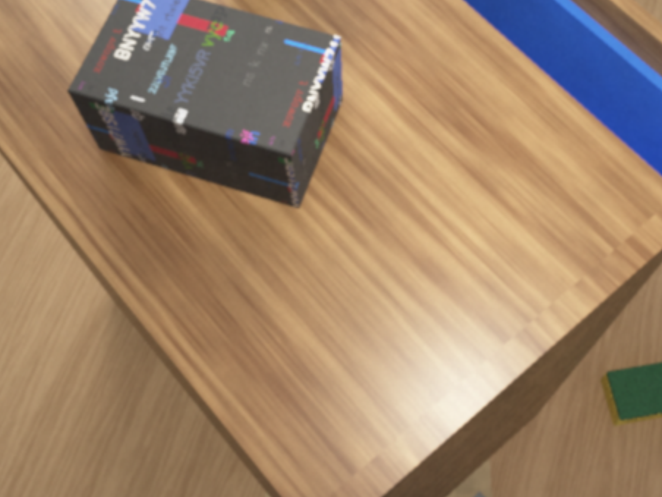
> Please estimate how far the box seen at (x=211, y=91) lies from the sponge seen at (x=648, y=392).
26.8 inches
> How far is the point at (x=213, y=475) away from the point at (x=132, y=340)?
7.6 inches
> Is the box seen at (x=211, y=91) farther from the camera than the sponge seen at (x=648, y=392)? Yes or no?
No
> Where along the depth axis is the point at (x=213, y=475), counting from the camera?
37.2 inches
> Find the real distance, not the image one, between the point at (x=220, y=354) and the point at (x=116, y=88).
6.1 inches
